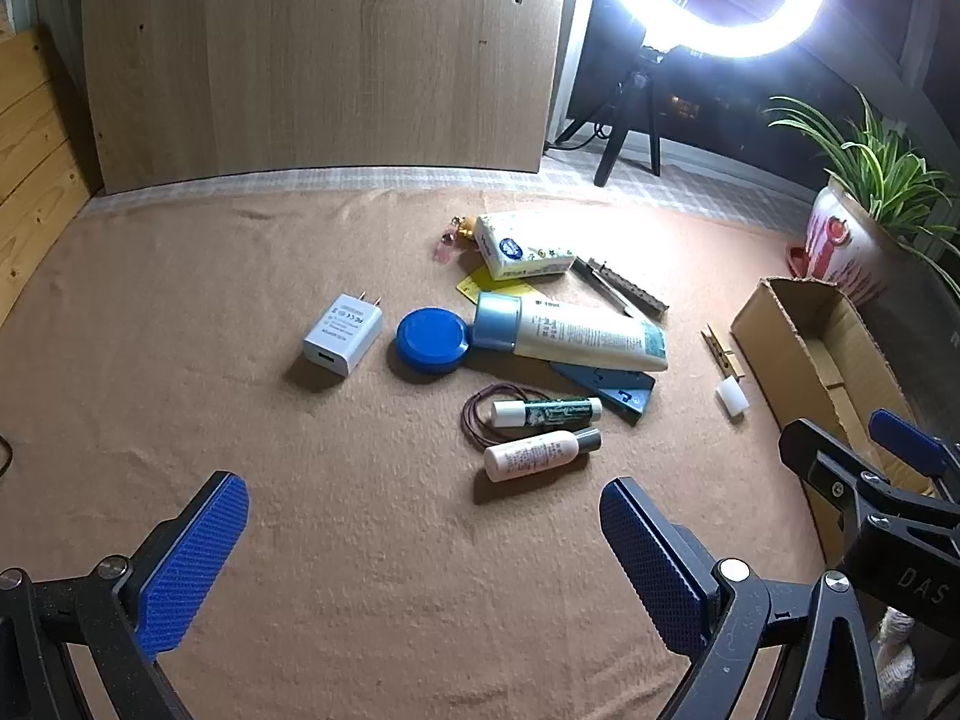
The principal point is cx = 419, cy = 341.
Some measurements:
position of the small pink bottle wrt camera, x right, y down, z forward, units meters?
Answer: (0.063, 0.059, 0.229)
Give three numbers, x, y, z, in meters: the position of the large white tube relative to the camera, with axes x right, y down, z forward.
Answer: (0.095, -0.010, 0.271)
Determine the 3D coordinates of the blue round lid in the camera frame, defined as x right, y down, z forward, and express them in meters.
Answer: (0.005, -0.006, 0.283)
in camera coordinates (x right, y down, z forward), what is the position of the white charger? use meters.
Answer: (-0.052, -0.009, 0.269)
Give the 3D coordinates of the tissue pack relative to the camera origin, in meters, with the axis convention x right, y down, z forward.
Answer: (0.079, -0.082, 0.326)
Determine the 3D coordinates of the green lip balm in the camera frame, defined as x right, y down, z forward, and express them in meters.
Answer: (0.074, 0.039, 0.250)
